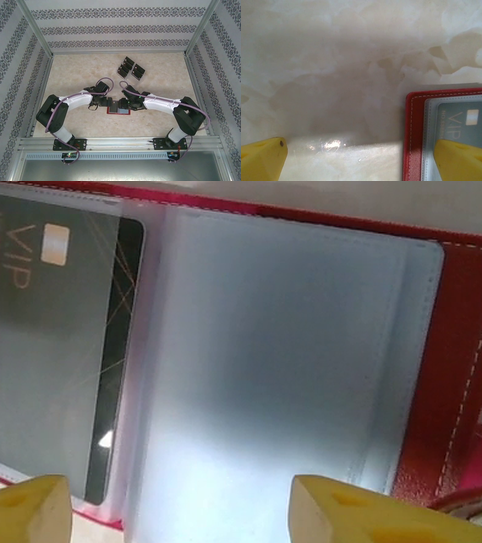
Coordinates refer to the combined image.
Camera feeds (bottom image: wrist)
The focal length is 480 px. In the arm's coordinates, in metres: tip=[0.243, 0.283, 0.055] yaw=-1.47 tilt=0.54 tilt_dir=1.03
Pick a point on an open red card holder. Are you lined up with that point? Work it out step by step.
Open red card holder: pixel (477, 336)
Going straight down, the gripper lands at: (232, 444)
Gap right in the picture ≈ 0.051 m
Gap up in the picture ≈ 0.029 m
Picture right, in the arm's axes = (cos(yaw), sin(yaw)) = (cos(-1.47), sin(-1.47)) = (0.101, -0.995)
Picture up, in the arm's axes = (-sin(yaw), cos(yaw)) = (0.995, 0.101)
Move = gap right × picture right + gap up × picture up = 0.051 × (0.101, -0.995) + 0.029 × (0.995, 0.101) = (0.034, -0.048) m
New position = tip + move = (0.243, 0.283) + (0.034, -0.048) = (0.277, 0.235) m
Length of the move = √(0.034² + (-0.048)²) = 0.059 m
Lined up (within 0.02 m)? 0.059 ≥ 0.02, so no
